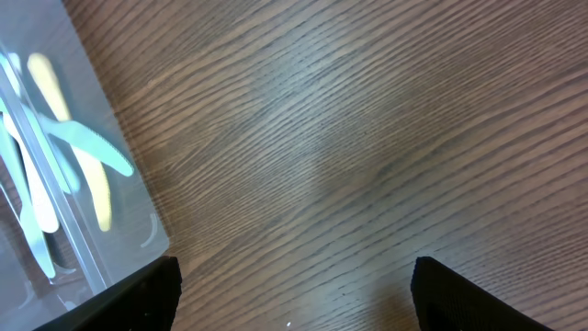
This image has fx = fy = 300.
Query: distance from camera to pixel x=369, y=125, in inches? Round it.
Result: 9in
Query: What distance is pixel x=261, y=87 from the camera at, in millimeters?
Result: 252mm
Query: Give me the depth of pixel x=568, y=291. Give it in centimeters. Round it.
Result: 23cm
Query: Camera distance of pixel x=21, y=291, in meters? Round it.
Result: 0.34m
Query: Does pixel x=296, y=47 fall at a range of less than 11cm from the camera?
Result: No
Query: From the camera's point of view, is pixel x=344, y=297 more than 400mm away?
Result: No
